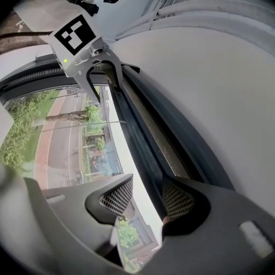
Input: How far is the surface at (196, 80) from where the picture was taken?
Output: roughly 15.9 cm
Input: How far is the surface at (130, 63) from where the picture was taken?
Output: roughly 49.1 cm
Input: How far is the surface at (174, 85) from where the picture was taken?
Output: roughly 22.9 cm
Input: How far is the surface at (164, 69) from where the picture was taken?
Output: roughly 25.0 cm
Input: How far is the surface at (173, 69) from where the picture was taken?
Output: roughly 21.4 cm
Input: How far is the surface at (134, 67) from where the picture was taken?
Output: roughly 36.6 cm
